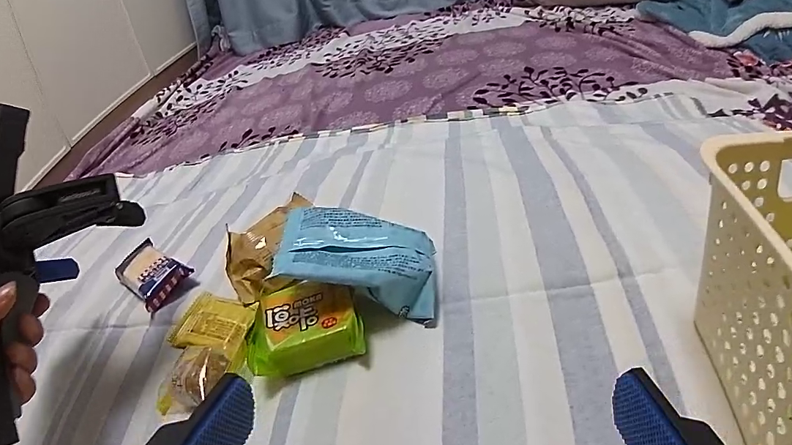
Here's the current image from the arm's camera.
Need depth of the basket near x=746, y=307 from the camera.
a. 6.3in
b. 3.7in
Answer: a
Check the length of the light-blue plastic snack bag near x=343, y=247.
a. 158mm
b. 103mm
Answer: b
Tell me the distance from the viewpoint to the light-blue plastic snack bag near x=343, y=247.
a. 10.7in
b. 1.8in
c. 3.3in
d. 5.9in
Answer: a
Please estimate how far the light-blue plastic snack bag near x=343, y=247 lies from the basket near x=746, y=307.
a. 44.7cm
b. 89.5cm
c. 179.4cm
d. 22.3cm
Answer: d
